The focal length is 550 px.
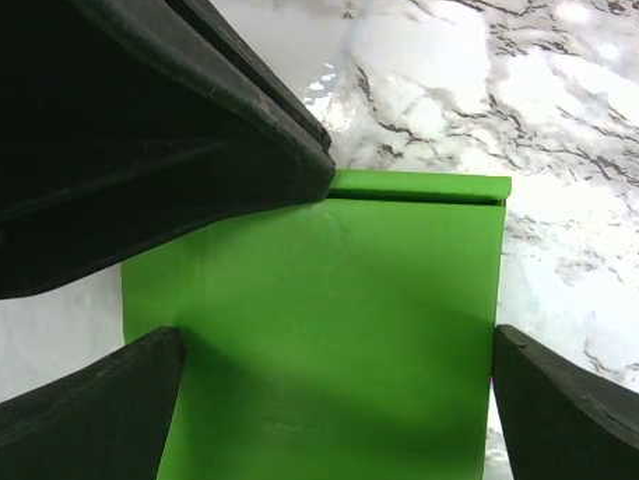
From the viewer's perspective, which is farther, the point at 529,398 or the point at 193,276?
the point at 193,276

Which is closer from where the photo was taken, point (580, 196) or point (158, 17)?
point (158, 17)

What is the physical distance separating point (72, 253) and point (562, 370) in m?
0.10

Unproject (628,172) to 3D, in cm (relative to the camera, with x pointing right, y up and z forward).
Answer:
(9.4, 2.0, 16.1)

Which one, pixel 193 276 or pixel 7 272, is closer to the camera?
pixel 7 272

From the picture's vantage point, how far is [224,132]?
4.25 inches

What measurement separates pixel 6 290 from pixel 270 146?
0.186ft

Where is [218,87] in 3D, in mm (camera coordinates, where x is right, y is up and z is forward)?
(-17, 25, 94)

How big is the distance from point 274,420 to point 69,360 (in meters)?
0.08

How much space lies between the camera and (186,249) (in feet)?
0.49

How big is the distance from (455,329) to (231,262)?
0.201 feet

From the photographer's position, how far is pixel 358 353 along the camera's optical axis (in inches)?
5.65

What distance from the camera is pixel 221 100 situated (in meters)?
0.10

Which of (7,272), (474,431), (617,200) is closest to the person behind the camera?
(7,272)

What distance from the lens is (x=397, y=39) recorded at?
163 mm

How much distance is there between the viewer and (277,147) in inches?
4.61

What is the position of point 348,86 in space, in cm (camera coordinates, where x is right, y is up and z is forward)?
(0.9, 4.5, 16.5)

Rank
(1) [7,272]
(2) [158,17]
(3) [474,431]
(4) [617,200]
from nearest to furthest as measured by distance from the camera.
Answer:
(2) [158,17]
(1) [7,272]
(3) [474,431]
(4) [617,200]

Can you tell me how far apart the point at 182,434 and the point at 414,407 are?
6.6cm

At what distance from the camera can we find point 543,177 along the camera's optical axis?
163 mm

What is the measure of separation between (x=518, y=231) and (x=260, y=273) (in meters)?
0.08

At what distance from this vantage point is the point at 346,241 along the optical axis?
5.59 inches

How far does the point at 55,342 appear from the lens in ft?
0.59
